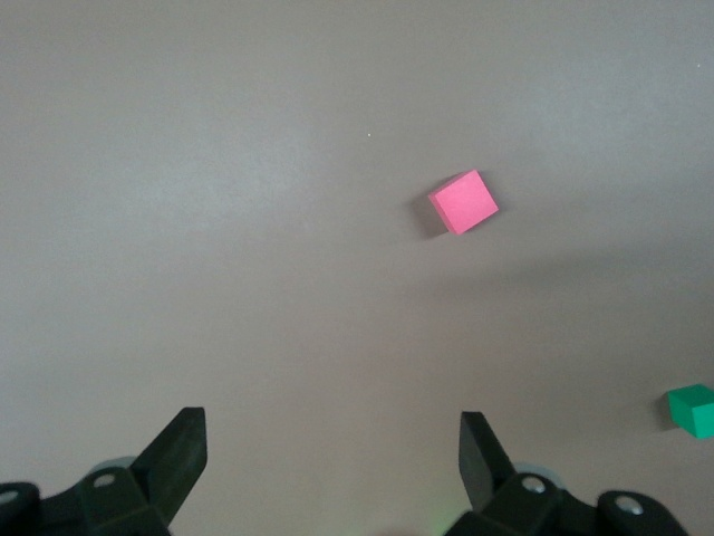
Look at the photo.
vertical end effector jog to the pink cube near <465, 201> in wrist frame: 117 millimeters up.
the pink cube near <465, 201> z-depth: 535 millimeters.
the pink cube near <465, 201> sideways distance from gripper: 140 millimeters to the right.
